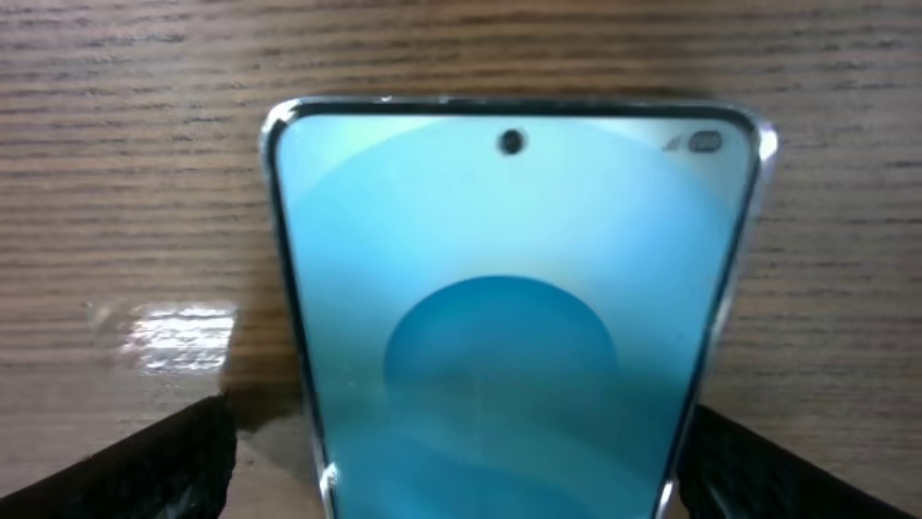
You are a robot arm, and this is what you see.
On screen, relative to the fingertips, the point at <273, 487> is lower.
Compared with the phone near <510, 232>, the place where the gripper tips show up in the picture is lower.
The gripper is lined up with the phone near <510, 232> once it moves 9mm right and 43mm up.
